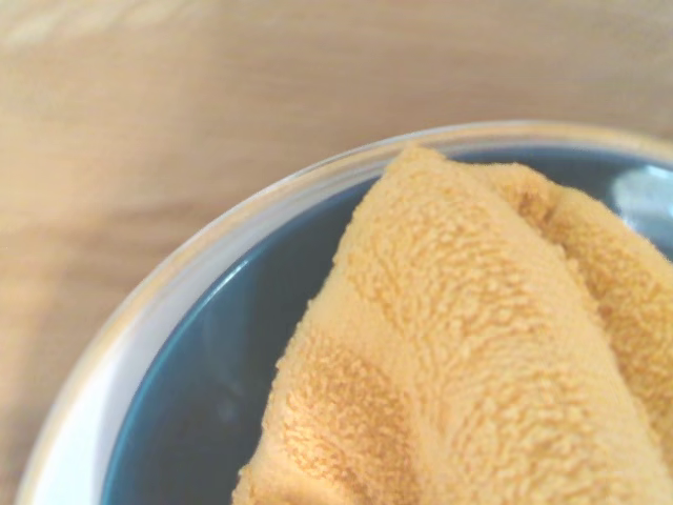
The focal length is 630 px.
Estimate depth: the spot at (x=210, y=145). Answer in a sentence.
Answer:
From the lens, the spot at (x=210, y=145) is about 17.8 cm away.
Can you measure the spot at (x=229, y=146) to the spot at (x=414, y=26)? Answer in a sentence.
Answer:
A straight line from the spot at (x=229, y=146) to the spot at (x=414, y=26) would be 6.2 cm long.
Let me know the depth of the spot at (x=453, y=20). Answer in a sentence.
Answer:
The depth of the spot at (x=453, y=20) is 17.8 cm.
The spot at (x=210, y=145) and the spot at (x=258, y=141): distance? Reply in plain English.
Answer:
Straight-line distance, the spot at (x=210, y=145) to the spot at (x=258, y=141): 1.3 cm.
